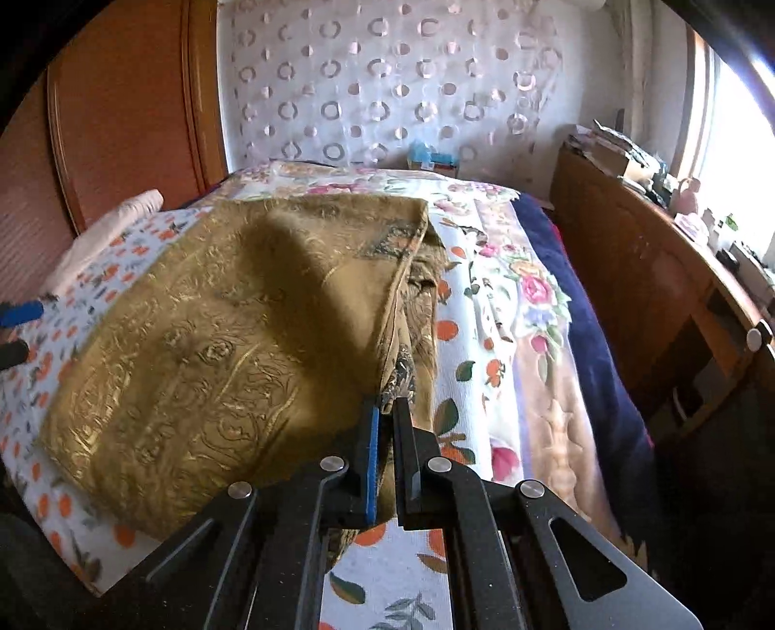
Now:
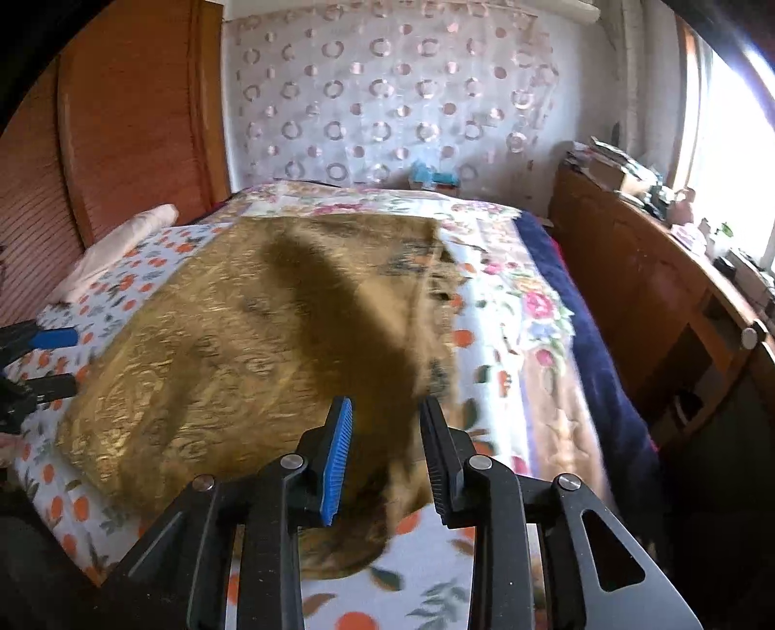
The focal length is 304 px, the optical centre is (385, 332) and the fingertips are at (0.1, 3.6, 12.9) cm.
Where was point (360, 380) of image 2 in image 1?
[323, 373]
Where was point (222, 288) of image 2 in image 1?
[196, 276]
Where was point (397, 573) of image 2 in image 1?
[358, 585]
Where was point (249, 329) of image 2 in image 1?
[218, 320]
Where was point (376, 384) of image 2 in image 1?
[339, 376]
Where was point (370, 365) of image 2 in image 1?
[334, 355]
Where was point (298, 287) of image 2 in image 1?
[271, 273]
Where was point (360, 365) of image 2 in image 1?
[325, 357]
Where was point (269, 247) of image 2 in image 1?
[247, 231]
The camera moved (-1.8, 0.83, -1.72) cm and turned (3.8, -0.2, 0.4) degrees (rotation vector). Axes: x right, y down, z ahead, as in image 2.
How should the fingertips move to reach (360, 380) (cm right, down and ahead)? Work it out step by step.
Same point in image 1: (323, 373)
Lens distortion: small
Corrected for the turn = (323, 373) rotated by (-3.8, 0.2, -0.4) degrees = (324, 394)
Parallax in x = 324 - 360 = -36 px
Pixels from centre = 324 - 385 = -61 px
Depth = (focal length * move right - pixels from centre * move ahead) / parallax = (304 * (-1.8) - (-61) * (-1.72)) / (-36) = (-547.2 - 104.92) / (-36) = -652.12 / (-36) = 18.1 cm
Right of the camera = (x - centre x) * depth / focal length = (360 - 385) * 18.1 / 304 = -1.5 cm
Down from the camera = (y - centre y) * depth / focal length = (380 - 332) * 18.1 / 304 = 2.9 cm
From the fingertips = (right, down, depth) - fingertips = (-1.5, 2.9, 18.1) - (0.1, 3.6, 12.9) = (-1.6, -0.7, 5.2) cm
Between the fingers? no
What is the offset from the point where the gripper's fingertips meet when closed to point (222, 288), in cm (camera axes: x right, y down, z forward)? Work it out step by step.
Same point in image 1: (196, 276)
Lens distortion: too large to triangulate
Depth by eye ≈ 26.1 cm
Right of the camera ≈ -15.8 cm
Down from the camera ≈ -4.2 cm
From the fingertips = (right, down, depth) - fingertips = (-15.8, -4.2, 26.1) - (0.1, 3.6, 12.9) = (-15.9, -7.8, 13.2) cm
Between the fingers? no
